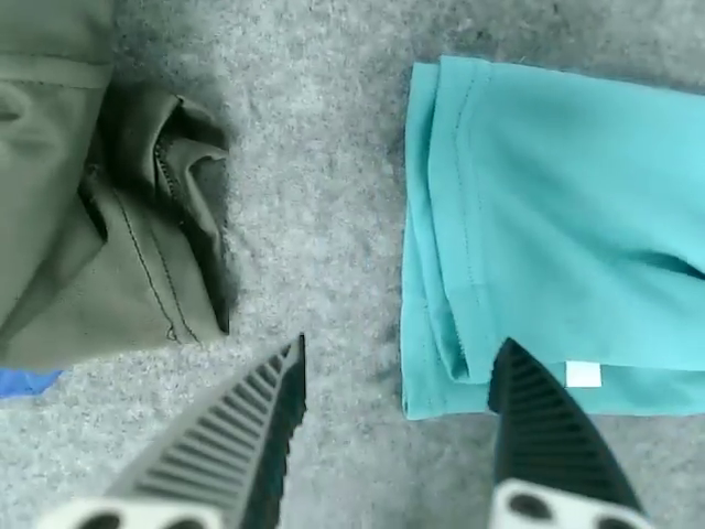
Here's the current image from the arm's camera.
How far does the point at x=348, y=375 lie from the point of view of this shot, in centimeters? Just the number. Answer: 21.5
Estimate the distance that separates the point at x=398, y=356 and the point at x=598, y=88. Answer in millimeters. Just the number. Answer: 128
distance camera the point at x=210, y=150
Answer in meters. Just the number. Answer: 0.175
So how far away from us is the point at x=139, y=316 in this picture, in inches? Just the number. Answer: 6.9
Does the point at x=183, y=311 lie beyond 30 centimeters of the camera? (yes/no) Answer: No.
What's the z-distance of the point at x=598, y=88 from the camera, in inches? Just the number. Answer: 7.2
